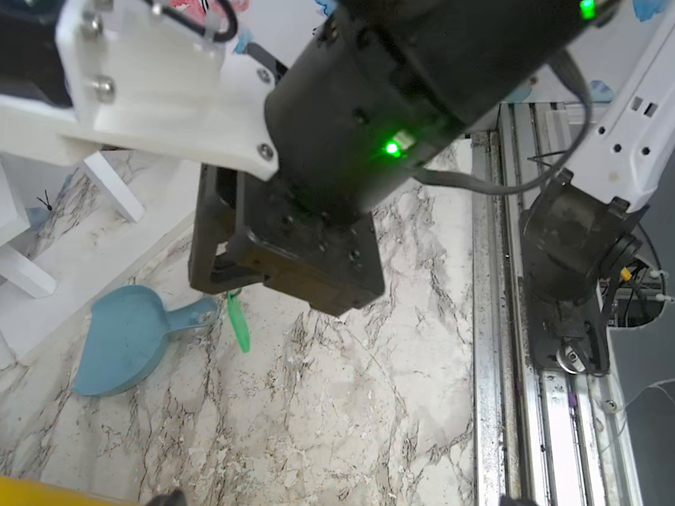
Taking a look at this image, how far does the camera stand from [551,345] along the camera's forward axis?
0.420m

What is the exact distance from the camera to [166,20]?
12.0cm

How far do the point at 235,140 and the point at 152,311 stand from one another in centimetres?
45.1

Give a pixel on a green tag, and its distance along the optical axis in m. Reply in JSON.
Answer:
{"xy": [239, 322], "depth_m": 0.495}

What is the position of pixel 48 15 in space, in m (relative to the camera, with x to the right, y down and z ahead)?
(-0.073, -0.056, 0.106)

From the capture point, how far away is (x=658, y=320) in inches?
16.61

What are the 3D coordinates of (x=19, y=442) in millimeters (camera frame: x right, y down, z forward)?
(-379, 213, 466)

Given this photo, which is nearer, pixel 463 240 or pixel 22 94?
pixel 22 94

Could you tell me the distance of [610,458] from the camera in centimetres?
35.8

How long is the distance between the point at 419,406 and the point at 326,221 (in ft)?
1.071

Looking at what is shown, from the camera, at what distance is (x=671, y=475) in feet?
1.127

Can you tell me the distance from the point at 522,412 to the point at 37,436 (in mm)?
551

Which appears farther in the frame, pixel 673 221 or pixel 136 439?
pixel 673 221

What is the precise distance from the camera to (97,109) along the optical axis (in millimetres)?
116

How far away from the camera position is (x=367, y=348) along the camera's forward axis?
1.511 feet

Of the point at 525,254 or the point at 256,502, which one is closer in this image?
the point at 256,502

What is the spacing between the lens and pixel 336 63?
125mm

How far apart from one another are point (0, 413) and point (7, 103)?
558 mm
